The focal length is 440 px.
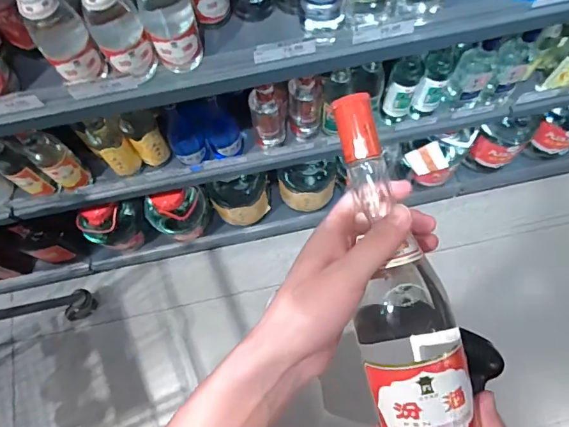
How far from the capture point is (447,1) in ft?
2.494

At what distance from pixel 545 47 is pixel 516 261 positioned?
0.774 metres

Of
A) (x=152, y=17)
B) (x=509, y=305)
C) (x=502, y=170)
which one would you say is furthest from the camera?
(x=509, y=305)

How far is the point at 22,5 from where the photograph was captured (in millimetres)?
561

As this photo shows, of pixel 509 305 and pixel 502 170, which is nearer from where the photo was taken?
pixel 502 170

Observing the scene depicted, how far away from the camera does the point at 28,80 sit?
2.378 feet

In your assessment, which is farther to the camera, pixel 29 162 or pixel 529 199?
pixel 529 199

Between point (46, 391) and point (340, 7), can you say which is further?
point (46, 391)

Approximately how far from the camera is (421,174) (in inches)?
47.89

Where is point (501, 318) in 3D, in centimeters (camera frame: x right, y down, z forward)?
(74.1, 35.6, 152.5)

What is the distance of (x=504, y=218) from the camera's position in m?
1.480

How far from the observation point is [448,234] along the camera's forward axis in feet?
4.865

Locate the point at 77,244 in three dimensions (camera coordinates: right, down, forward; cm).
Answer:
(-59.9, 9.0, 127.9)

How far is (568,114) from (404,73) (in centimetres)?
64.4

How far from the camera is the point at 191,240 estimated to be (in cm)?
133.0

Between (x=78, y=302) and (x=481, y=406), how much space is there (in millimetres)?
1257

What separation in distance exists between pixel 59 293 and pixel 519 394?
1.533 meters

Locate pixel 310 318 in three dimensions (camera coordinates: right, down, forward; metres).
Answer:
(0.016, 0.068, 0.287)

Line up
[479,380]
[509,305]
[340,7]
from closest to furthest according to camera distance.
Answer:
[479,380] < [340,7] < [509,305]

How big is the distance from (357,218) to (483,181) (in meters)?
1.193

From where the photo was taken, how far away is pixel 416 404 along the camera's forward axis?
0.301 metres

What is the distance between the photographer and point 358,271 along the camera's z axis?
0.295 meters

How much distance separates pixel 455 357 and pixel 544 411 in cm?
144.2
